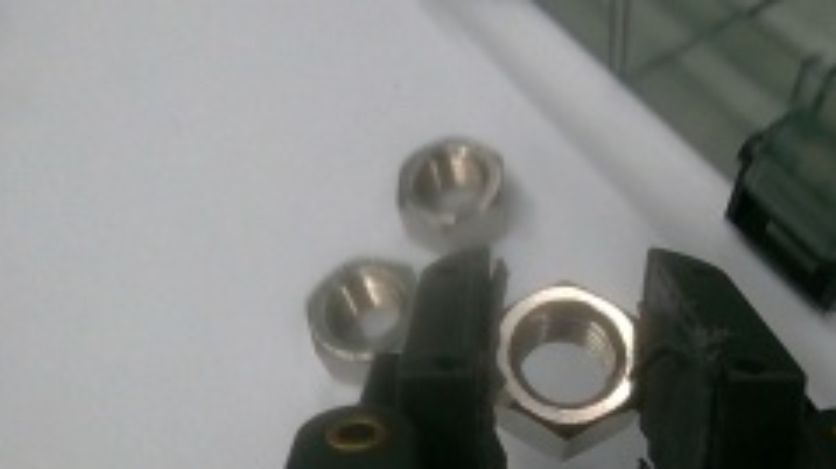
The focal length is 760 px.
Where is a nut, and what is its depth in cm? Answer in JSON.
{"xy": [449, 197], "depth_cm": 15.9}
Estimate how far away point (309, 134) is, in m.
0.18
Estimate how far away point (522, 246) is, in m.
0.15
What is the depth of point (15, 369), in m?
0.15
